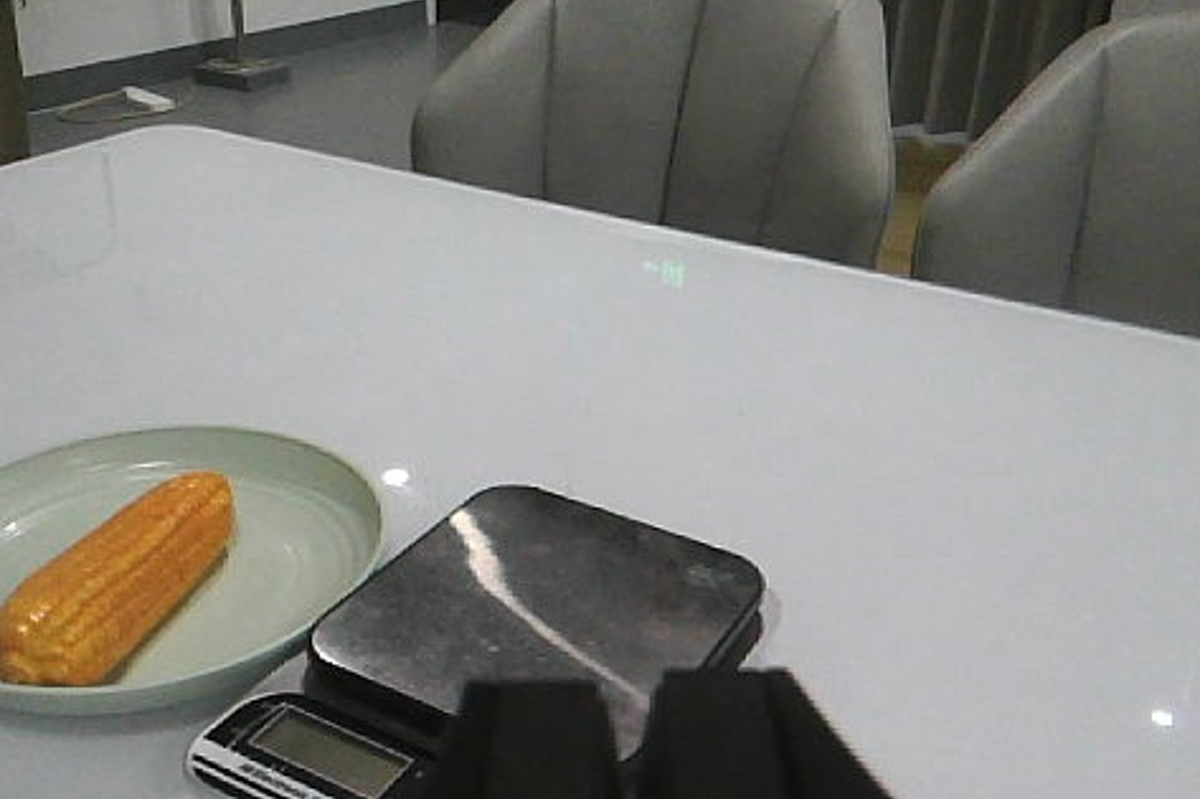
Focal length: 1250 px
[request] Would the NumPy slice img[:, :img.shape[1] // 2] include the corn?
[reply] yes
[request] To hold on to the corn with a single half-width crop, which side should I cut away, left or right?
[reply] right
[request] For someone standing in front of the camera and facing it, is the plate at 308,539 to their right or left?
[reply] right
